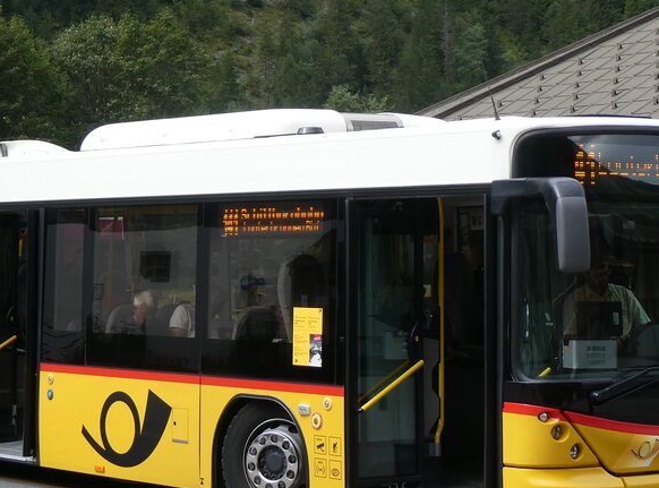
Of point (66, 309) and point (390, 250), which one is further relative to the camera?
point (66, 309)

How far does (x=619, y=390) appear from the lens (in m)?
8.91

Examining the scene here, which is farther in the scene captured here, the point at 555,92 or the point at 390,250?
the point at 555,92

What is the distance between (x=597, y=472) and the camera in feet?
29.2

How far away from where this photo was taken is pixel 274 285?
34.0ft

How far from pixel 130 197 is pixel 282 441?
7.55 feet

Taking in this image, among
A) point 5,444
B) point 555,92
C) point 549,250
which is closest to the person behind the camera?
point 549,250

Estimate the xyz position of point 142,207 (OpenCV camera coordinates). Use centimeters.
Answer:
(-135, -26, 1142)

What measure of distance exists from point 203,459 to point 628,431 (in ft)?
10.5

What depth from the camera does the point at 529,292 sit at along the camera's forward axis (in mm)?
8844

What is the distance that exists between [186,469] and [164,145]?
2332 mm

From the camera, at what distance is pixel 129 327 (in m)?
11.4

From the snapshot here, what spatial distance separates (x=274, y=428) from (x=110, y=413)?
5.56 feet

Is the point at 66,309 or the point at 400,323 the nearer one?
the point at 400,323

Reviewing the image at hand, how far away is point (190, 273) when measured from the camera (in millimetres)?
10934

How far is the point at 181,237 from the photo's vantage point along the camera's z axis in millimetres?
11064

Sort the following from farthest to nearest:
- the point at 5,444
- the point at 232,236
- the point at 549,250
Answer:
the point at 5,444 → the point at 232,236 → the point at 549,250

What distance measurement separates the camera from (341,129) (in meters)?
10.9

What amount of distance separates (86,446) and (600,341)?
444cm

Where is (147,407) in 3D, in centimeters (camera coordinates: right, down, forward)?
(-128, 115, 1127)

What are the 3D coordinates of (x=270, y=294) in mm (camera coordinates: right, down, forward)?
(-388, 331, 10387)

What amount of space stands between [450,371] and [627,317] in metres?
1.23

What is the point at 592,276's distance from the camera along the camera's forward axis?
8.91m
